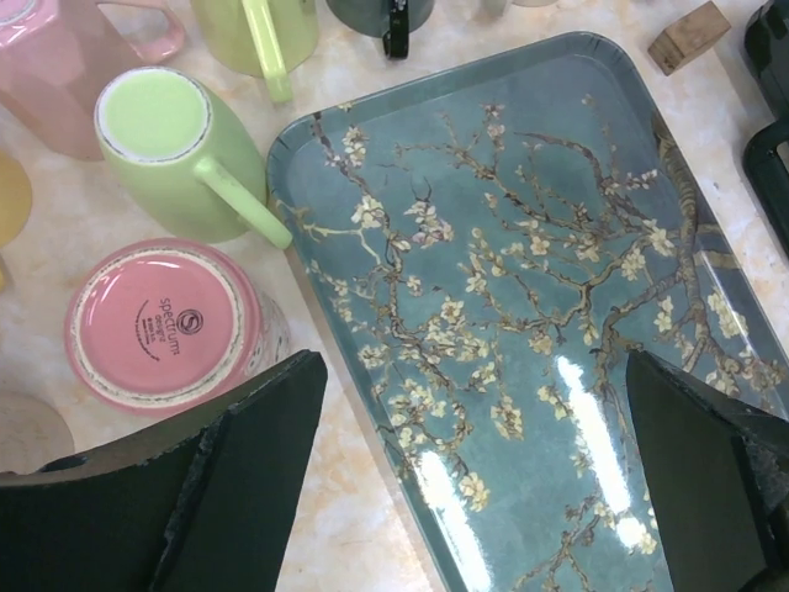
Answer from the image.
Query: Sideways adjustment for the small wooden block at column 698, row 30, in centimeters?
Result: 19 cm right
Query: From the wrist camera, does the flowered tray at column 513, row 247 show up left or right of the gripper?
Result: right
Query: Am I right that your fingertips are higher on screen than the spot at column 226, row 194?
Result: no
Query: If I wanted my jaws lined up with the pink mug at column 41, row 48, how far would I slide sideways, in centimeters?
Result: 23 cm left
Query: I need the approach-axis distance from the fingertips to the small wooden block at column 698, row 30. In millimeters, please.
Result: 378 mm
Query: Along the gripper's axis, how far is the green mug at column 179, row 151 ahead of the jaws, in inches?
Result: 6 in
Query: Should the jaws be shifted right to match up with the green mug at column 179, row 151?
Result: no
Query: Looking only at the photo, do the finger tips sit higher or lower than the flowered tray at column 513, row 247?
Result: lower
